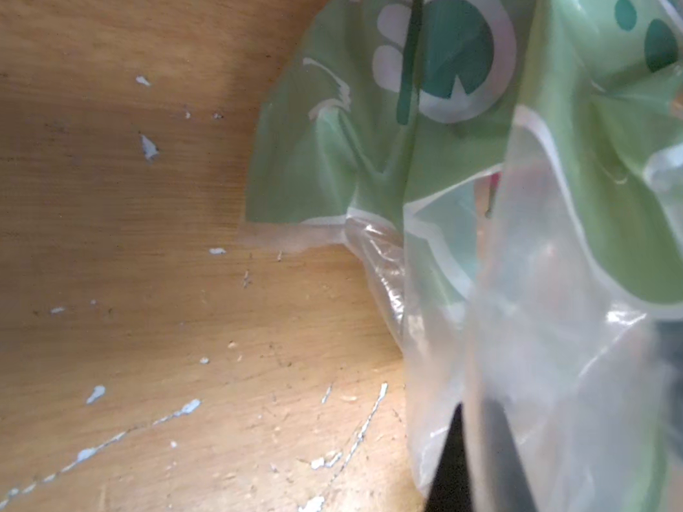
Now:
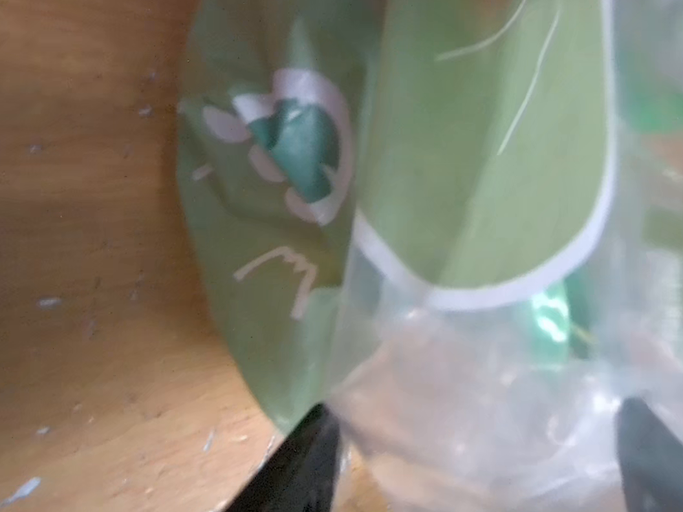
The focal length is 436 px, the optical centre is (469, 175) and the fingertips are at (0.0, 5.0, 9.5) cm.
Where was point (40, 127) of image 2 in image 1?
[222, 97]
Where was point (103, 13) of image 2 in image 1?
out of view
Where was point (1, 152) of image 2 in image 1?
[193, 117]
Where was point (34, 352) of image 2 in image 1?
[203, 293]
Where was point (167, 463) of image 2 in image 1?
[292, 408]
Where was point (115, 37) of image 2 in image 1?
[283, 21]
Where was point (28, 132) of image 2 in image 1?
[214, 101]
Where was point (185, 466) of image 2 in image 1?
[305, 414]
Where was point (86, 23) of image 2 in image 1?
[262, 8]
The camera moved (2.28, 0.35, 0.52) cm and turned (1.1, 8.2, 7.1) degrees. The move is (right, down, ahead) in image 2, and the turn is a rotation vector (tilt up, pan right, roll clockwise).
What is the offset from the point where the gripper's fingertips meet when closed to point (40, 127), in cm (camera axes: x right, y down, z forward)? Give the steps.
In image 1: (222, 97)
Lens distortion: small
With the camera's turn undone = (222, 97) rotated by (-1.1, -8.2, -7.1) degrees = (124, 136)
Disparity in x = 124 - 40 = 84 px
Pixels from centre = 124 - 469 = -345 px
Depth = (focal length * move right - pixels from centre * move ahead) / disparity = (436 * 2.28 - (-345) * 0.52) / 84 = (994.08 - (-179.4)) / 84 = 1173.48 / 84 = 14.0 cm
Right of the camera = (x - centre x) * depth / focal length = (40 - 469) * 14.0 / 436 = -13.8 cm
Down from the camera = (y - centre y) * depth / focal length = (127 - 175) * 14.0 / 436 = -1.5 cm
Offset = (right, down, depth) - fingertips = (-13.8, -1.5, 14.0) - (0.0, 5.0, 9.5) = (-13.8, -6.5, 4.5) cm
Is that point where the fingertips would close? no
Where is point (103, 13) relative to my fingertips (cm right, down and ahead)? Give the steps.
In image 1: out of view, so can't triangulate
Depth ≈ 15.5 cm
Right of the camera ≈ -13.1 cm
Down from the camera ≈ -5.4 cm
Offset = (right, down, depth) - fingertips = (-13.1, -5.4, 15.5) - (0.0, 5.0, 9.5) = (-13.1, -10.4, 6.0) cm
Is that point where the fingertips would close? no
